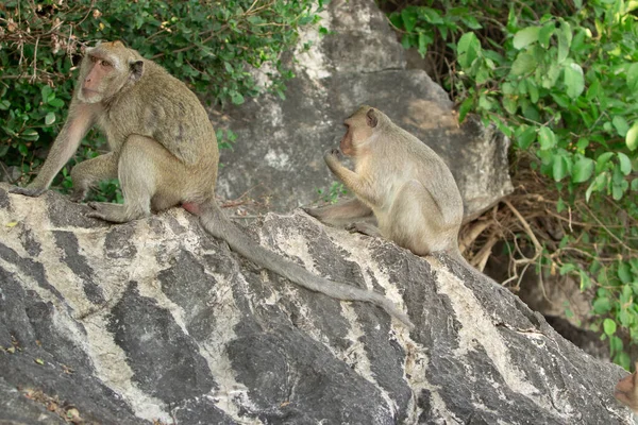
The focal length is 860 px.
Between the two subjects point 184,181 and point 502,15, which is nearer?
point 184,181

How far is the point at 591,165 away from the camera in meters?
6.31

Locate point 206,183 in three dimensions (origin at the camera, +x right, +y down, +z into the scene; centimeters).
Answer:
(-60, -16, 464)

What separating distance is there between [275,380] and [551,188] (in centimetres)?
459

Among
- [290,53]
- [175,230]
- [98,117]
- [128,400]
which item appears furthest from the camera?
[290,53]

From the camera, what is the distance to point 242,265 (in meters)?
4.16

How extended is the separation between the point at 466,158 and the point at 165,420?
434 cm

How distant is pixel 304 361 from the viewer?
3.57 metres

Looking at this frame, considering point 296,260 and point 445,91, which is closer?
point 296,260

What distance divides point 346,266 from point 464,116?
9.62 feet

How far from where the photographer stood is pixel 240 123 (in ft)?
22.2

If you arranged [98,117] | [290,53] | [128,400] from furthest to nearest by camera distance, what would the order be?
1. [290,53]
2. [98,117]
3. [128,400]

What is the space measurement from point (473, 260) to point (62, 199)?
14.7 ft

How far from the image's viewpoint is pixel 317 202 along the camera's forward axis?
6.40m

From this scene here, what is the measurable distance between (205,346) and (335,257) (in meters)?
1.04

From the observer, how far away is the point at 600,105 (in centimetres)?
654

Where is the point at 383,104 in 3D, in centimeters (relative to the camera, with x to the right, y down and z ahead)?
(53, -89, 713)

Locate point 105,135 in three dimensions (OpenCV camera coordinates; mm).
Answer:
(-1223, -442, 4949)

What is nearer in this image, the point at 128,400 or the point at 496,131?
the point at 128,400

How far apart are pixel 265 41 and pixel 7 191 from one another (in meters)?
2.39

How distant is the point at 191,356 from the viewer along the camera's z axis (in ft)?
11.5

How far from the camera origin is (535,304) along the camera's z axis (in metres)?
8.11

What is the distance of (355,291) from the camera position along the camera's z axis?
4086 mm
